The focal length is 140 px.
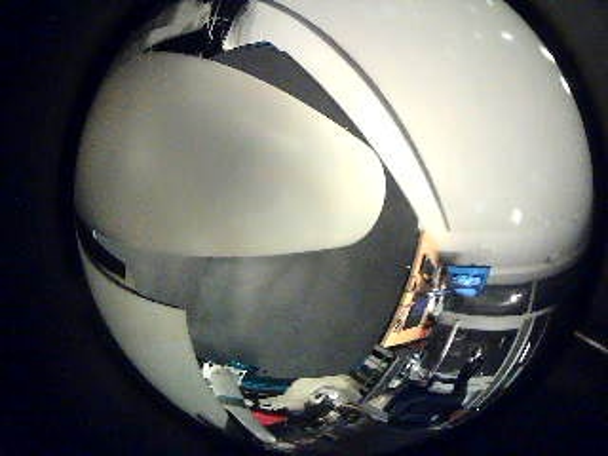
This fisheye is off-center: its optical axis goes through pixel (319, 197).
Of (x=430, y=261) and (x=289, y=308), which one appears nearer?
(x=289, y=308)

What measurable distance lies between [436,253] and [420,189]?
0.625m

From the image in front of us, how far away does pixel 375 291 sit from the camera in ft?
1.389

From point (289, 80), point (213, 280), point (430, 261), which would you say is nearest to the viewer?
point (213, 280)

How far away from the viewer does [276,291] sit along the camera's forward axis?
26.9 centimetres

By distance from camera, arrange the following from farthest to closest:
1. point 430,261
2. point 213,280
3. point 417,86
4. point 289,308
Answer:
1. point 430,261
2. point 417,86
3. point 289,308
4. point 213,280

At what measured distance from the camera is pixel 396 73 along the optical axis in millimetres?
332

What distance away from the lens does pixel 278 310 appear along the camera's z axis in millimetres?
257

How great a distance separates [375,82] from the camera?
0.393 m

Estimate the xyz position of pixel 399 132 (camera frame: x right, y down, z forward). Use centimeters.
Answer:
(26.0, -23.9, 49.1)

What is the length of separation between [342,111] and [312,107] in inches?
5.18

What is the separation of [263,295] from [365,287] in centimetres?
31.2

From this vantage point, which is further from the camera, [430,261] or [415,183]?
[430,261]

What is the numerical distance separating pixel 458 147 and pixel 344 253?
1.778ft

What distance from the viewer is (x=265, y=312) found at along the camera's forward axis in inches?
9.47

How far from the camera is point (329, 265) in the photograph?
0.353m

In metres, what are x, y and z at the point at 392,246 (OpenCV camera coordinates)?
(0.232, 0.200, 0.510)

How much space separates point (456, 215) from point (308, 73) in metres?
0.978

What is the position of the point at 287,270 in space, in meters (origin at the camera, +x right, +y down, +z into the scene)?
(-0.101, 0.175, 0.294)

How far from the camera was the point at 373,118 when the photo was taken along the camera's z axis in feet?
1.656

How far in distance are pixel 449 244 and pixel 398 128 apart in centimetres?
93.8

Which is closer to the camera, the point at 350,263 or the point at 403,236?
the point at 350,263

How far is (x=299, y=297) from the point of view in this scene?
293mm
